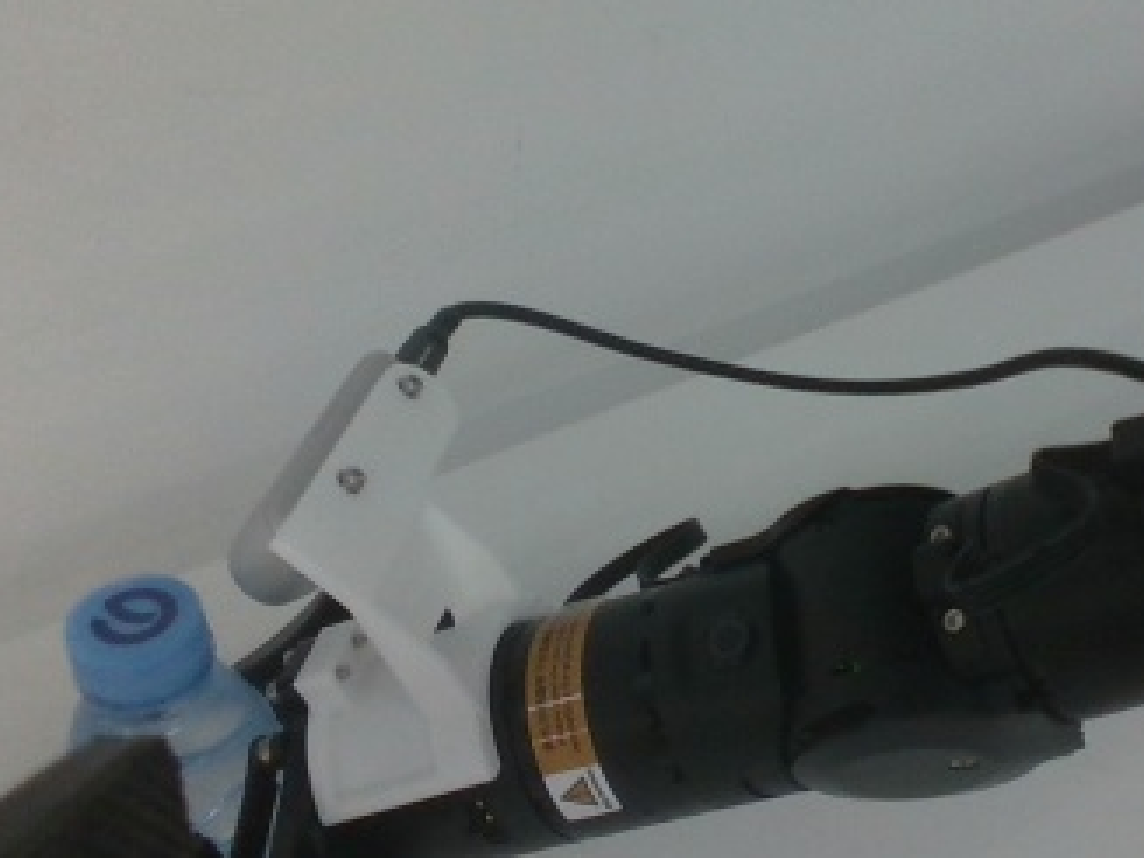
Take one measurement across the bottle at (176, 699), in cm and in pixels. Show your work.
Real size ≈ 5.5 cm
Edges: (68, 622), (248, 750)
Apparent size = √((248 - 68)² + (750 - 622)²) = 221 px
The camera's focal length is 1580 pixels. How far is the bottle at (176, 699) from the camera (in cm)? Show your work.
Depth = focal length × real size / apparent size = 1580 × 5.5 / 221 = 39.3 cm
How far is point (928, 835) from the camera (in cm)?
53.2
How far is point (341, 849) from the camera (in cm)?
40.1
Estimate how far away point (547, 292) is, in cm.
74.6
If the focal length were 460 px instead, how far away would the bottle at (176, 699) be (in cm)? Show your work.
Depth = focal length × real size / apparent size = 460 × 5.5 / 221 = 11.4 cm
